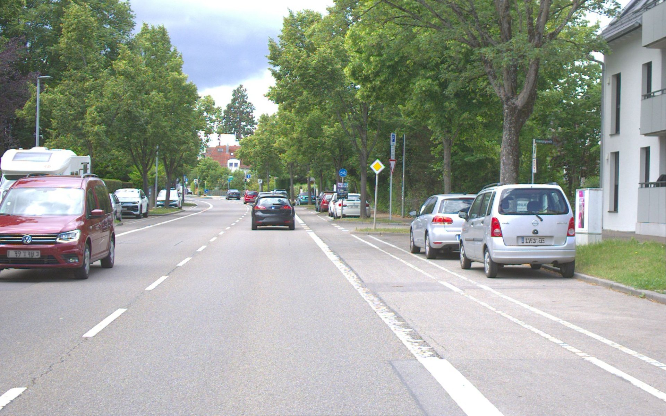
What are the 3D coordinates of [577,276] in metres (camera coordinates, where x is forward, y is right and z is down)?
(21.16, 4.39, 1.29)

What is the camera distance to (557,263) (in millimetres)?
20847

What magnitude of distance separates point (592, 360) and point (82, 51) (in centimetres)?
4473

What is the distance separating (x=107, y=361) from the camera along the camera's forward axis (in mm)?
10784

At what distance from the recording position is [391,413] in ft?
27.3

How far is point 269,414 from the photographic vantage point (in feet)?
26.8

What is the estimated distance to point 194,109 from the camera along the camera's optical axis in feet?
238

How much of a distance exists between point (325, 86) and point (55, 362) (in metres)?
44.9

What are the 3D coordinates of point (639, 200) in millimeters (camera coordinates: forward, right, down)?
(41325, 10737, -99)

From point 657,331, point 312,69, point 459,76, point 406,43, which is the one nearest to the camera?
point 657,331

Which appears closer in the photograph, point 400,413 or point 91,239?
point 400,413

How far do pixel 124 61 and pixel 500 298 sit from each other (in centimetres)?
4738

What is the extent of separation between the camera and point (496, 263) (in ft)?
69.5

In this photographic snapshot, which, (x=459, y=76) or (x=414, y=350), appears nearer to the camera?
(x=414, y=350)

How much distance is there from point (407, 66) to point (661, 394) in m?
33.6

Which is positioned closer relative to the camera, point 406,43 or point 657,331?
point 657,331

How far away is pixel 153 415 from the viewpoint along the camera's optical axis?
8.26 metres

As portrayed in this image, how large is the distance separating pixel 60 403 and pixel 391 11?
1101 inches

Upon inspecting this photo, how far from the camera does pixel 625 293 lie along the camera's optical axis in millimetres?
18248

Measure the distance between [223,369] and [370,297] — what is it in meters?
7.12

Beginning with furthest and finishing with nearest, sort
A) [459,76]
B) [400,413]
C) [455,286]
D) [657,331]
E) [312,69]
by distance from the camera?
[312,69], [459,76], [455,286], [657,331], [400,413]

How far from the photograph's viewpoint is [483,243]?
22359 millimetres

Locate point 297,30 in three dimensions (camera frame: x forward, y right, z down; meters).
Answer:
(58.24, -1.64, -8.43)
